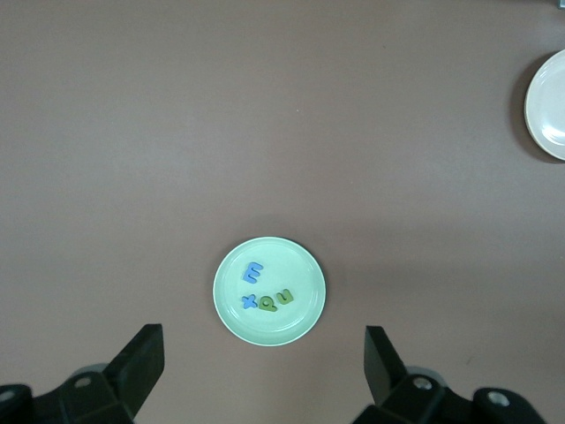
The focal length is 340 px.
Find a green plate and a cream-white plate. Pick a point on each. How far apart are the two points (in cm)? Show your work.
Green plate: pixel (269, 284), depth ~ 62.7 cm
Cream-white plate: pixel (544, 108), depth ~ 59.6 cm
Offset across the image ~ 57.7 cm
Depth offset = 62.7 - 59.6 = 3.1 cm
Straight-line distance = sqrt(offset across the image**2 + depth offset**2) = sqrt(57.7**2 + 3.1**2) = 57.8 cm
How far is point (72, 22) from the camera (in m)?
0.587
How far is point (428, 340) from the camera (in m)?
0.643
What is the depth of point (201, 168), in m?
0.611
